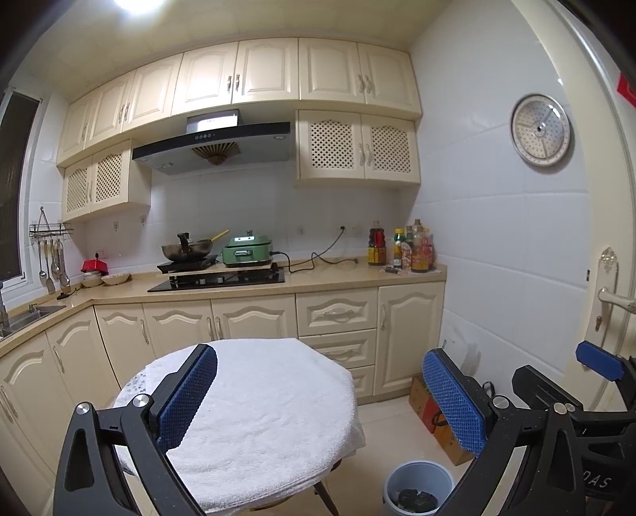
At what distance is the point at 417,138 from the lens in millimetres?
1398

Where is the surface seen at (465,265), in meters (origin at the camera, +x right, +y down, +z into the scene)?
(0.760, -0.033, 1.103)

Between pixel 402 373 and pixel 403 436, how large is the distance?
43.6 centimetres

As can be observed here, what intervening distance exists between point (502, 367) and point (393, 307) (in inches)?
27.01

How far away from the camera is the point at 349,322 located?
52.12 inches

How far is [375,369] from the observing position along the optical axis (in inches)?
53.95

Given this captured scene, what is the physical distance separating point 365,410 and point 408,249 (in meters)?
1.014

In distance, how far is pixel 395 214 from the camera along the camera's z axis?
1.749 m

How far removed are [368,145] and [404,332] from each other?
3.773 feet

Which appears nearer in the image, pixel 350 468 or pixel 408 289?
pixel 350 468

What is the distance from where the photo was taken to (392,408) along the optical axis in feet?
4.170

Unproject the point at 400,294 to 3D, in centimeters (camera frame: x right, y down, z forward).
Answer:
(46.6, 12.6, 131.5)

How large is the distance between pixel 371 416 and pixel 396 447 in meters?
0.306

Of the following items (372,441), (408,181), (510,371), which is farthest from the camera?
(408,181)

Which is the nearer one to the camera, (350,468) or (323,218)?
(350,468)

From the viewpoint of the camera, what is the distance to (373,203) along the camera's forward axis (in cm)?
171.8

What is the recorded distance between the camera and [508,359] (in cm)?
75.2

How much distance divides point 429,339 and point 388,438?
64.2 centimetres

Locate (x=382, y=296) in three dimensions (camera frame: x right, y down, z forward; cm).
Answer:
(36.0, 13.5, 130.9)

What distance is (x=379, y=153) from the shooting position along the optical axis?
4.551ft

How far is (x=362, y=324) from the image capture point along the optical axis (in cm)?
133.3

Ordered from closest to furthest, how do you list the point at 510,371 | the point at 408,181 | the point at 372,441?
the point at 510,371 → the point at 372,441 → the point at 408,181

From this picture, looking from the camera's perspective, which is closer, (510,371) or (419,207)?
(510,371)
